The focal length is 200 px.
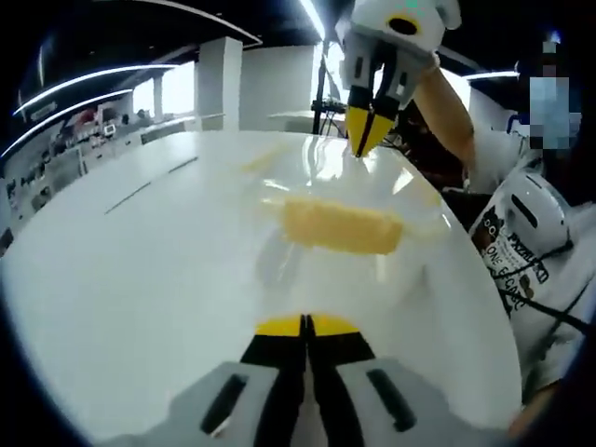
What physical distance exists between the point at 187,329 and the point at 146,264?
8.5 cm

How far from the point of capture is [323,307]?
0.127 meters

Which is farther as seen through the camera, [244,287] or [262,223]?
[262,223]

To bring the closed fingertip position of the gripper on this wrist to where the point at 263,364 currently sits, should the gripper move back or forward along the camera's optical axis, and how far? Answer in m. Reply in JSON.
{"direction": "back", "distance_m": 0.067}

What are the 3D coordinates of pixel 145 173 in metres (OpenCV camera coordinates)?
(-0.366, -0.114, 0.338)

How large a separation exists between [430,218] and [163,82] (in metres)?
6.431

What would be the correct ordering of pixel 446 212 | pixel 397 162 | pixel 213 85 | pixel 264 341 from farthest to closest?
1. pixel 213 85
2. pixel 397 162
3. pixel 446 212
4. pixel 264 341

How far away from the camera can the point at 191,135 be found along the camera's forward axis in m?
0.757

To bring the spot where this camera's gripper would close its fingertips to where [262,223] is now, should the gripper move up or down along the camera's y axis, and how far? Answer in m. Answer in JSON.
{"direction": "up", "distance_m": 0.050}

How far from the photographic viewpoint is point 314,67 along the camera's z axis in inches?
136.64

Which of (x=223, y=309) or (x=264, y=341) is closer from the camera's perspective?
(x=264, y=341)

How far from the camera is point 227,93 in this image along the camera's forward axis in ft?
10.691

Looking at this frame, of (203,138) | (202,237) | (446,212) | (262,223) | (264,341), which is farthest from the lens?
(203,138)

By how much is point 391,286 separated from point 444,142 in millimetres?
309

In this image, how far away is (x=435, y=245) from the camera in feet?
0.624

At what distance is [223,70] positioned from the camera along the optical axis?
285.9cm

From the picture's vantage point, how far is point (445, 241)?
0.644ft

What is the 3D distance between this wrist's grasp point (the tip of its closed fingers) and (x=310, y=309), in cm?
1.2

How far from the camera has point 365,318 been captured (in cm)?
11.9

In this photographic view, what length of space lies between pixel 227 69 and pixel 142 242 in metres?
4.484

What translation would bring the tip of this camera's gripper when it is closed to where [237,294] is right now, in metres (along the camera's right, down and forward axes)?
(-0.045, 0.002, 0.006)

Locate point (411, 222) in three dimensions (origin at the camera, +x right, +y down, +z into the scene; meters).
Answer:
(0.140, -0.001, 0.228)

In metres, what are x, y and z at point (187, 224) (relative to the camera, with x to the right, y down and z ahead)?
(-0.130, 0.002, 0.194)

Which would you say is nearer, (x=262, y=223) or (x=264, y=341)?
(x=264, y=341)

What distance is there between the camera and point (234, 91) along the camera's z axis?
343.4 cm

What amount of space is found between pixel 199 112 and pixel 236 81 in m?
1.063

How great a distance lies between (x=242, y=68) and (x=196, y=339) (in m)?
5.557
